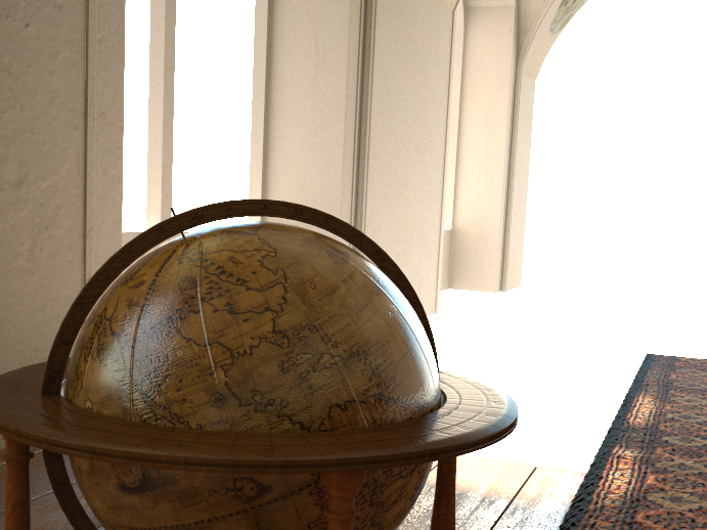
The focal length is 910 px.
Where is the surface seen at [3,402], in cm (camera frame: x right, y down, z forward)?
(-75, 29, 193)

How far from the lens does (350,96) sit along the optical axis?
9.72m

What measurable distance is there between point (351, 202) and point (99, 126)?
439 cm

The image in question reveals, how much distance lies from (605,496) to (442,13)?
895 centimetres

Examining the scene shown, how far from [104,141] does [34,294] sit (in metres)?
1.19

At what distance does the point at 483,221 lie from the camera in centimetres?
1713

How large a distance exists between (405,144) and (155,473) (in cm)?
968

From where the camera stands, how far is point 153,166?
817 cm

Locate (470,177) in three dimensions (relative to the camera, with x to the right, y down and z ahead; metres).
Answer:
(2.20, -1.64, 17.19)

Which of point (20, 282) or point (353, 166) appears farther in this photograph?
point (353, 166)

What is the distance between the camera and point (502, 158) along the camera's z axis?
16958mm

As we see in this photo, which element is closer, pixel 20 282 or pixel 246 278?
pixel 246 278

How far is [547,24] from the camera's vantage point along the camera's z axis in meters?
17.3

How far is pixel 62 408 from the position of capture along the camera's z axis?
1.90 meters

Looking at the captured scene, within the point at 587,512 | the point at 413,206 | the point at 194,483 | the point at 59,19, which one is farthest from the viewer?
the point at 413,206

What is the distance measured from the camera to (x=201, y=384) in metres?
1.80

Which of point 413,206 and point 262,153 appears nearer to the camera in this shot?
point 262,153

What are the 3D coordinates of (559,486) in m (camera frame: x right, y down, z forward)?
(1.11, 1.19, 4.81)

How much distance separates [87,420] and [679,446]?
188 inches

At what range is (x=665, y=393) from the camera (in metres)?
7.52

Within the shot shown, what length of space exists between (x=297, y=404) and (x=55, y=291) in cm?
396

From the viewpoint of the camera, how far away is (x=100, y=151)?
588 cm

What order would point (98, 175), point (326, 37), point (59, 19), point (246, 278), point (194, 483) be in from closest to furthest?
point (194, 483) → point (246, 278) → point (59, 19) → point (98, 175) → point (326, 37)
